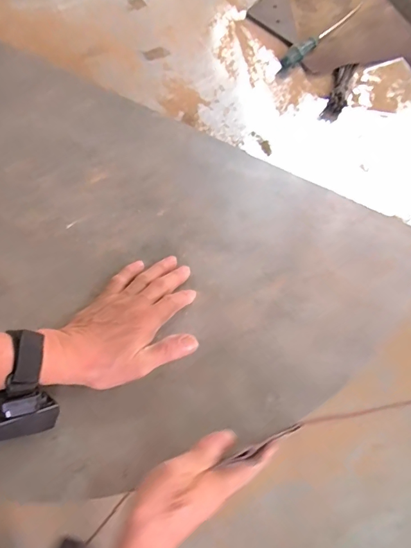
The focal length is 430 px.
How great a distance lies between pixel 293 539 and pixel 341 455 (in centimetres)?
30.0

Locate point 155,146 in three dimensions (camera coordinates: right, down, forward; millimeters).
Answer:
(-68, -173, 584)

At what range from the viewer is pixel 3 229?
503 mm

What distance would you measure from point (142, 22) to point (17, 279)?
560mm

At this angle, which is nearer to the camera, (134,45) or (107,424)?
(107,424)

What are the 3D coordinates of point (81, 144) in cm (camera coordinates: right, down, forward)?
(-16.2, -16.9, 56.2)

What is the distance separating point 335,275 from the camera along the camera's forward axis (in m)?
0.550

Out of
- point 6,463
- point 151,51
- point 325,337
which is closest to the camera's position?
point 6,463

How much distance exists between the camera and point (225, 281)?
1.694 ft

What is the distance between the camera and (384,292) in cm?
54.6

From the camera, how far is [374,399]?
4.955 feet

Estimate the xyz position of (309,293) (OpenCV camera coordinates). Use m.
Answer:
(0.130, 0.024, 0.530)

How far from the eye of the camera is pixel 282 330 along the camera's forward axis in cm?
50.0

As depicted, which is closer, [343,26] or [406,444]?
[343,26]

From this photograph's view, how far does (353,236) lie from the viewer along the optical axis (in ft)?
1.894

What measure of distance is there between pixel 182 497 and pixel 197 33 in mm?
764

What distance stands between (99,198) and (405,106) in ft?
1.997

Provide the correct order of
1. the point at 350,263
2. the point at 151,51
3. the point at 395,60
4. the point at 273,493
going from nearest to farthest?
1. the point at 350,263
2. the point at 151,51
3. the point at 395,60
4. the point at 273,493

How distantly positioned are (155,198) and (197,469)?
0.327m

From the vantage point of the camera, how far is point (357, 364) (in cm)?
49.3

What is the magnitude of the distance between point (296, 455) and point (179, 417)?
3.623 feet

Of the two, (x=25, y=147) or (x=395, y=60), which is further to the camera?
(x=395, y=60)

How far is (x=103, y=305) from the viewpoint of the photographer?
0.447 m
